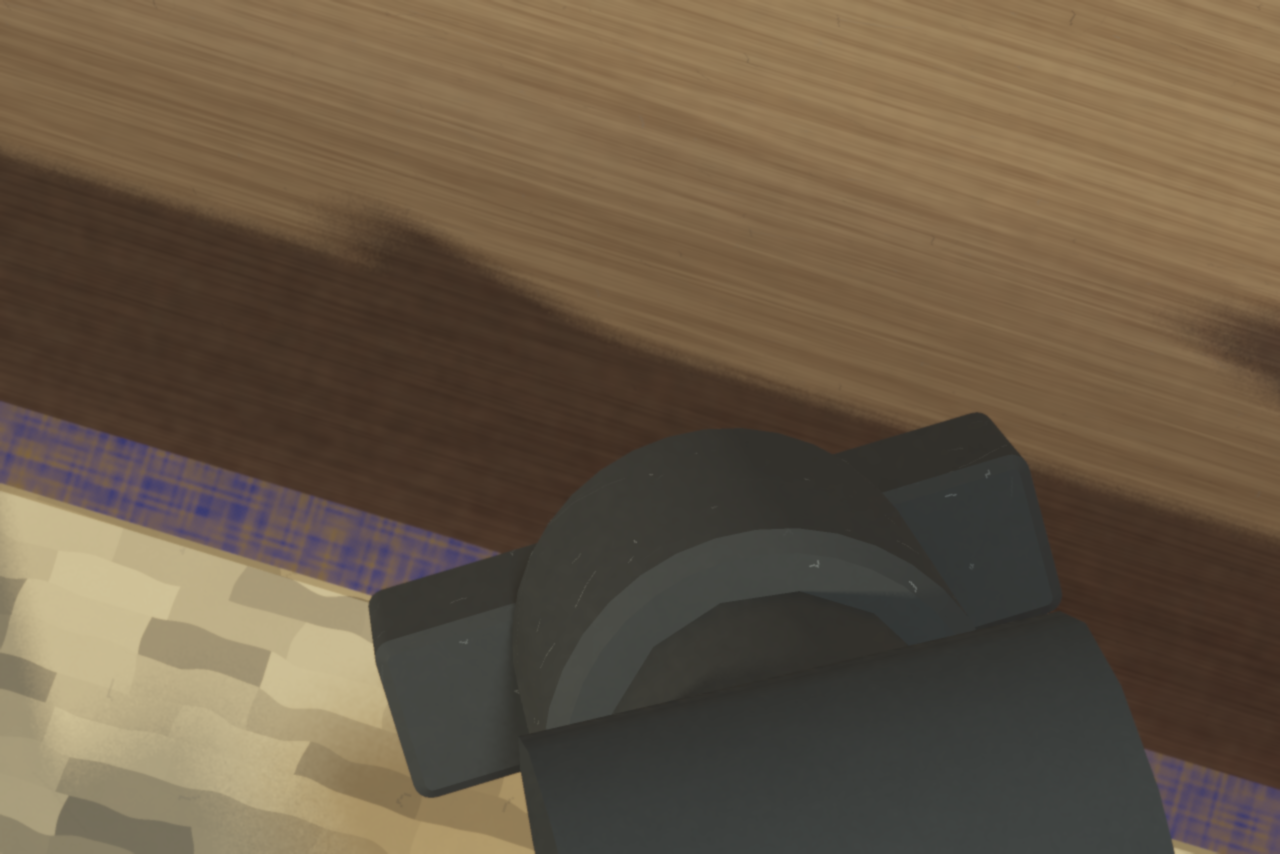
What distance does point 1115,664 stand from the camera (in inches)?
57.82

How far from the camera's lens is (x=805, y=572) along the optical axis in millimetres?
579

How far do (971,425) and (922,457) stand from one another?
0.049 feet

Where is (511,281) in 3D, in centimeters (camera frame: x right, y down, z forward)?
(-3.7, -4.2, 112.7)

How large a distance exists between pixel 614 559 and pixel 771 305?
1.539ft

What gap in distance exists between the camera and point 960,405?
3.649 feet

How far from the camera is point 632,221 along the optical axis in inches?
39.91

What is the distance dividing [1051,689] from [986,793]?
1.8cm

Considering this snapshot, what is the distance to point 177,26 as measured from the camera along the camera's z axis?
3.138 ft

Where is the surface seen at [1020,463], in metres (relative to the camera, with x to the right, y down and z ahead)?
(0.064, 0.006, 0.654)

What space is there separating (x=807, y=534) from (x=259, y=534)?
42.78 inches

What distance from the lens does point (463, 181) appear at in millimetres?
1026

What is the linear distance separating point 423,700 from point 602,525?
0.056m

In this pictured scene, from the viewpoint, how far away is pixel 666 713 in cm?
51.1

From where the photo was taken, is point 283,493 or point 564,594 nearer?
point 564,594

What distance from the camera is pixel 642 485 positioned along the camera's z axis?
62.1cm

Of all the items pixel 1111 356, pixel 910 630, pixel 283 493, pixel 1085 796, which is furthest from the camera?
pixel 283 493

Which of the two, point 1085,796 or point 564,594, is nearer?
point 1085,796

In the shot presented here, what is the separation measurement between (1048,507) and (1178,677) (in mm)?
258

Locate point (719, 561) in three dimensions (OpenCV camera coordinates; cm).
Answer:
(1.2, 2.0, 57.7)

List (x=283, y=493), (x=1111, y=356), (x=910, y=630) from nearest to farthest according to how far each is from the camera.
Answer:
(x=910, y=630) → (x=1111, y=356) → (x=283, y=493)

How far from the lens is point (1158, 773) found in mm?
1657
